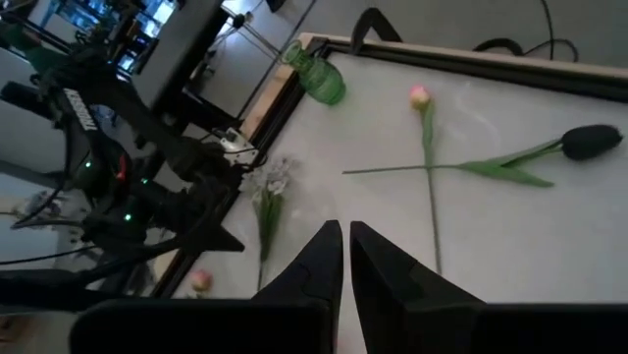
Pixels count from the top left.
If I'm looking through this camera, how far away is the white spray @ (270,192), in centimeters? 66.1
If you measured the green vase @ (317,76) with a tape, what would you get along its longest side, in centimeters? 13.8
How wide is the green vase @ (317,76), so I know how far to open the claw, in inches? 2.6
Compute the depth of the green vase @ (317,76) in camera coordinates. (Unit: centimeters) 58.7
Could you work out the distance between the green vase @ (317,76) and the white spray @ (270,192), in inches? 9.7
